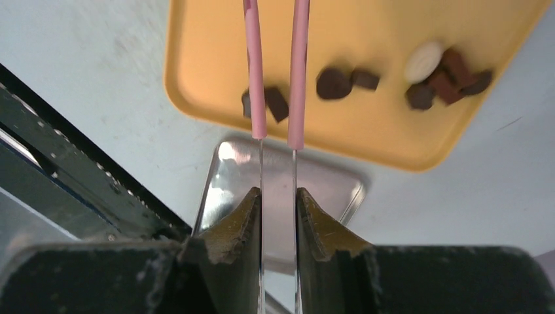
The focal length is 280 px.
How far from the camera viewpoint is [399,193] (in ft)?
1.159

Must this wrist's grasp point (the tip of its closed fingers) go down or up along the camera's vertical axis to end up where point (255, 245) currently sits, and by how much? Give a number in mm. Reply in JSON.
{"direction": "down", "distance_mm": 19}

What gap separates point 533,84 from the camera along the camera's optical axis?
0.933 feet

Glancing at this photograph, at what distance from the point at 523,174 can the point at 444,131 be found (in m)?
0.132

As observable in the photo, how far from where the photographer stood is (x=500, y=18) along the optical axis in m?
0.251

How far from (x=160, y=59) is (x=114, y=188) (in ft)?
0.572

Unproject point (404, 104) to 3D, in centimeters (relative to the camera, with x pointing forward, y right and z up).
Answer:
(29.1, 12.9, 5.4)

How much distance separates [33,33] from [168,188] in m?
0.198

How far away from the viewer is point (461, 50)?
26.5cm

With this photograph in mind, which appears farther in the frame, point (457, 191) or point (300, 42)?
point (457, 191)

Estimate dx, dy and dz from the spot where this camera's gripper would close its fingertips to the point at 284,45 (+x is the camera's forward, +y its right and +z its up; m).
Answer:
(0.112, 0.005, 0.122)

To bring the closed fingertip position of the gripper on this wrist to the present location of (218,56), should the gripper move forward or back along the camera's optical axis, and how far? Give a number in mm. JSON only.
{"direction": "forward", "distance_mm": 117}

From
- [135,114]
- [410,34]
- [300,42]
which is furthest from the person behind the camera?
[135,114]

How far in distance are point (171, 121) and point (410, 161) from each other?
0.272 meters

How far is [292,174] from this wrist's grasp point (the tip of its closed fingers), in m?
0.184

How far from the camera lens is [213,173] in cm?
33.3

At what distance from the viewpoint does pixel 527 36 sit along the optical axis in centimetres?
26.0

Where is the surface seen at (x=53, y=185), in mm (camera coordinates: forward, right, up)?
(336, -274, -34)

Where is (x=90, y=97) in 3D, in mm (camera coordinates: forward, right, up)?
(288, -195, 62)

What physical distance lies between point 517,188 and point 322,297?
40.6 cm

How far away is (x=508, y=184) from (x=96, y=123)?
1.610 ft

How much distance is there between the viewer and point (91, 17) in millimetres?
250

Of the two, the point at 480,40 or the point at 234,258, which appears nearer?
the point at 234,258

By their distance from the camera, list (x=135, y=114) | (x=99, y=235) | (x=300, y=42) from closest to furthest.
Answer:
(x=300, y=42), (x=135, y=114), (x=99, y=235)

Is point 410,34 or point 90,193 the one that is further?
point 90,193

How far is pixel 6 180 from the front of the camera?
1.087 ft

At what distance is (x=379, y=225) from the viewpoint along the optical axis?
380 millimetres
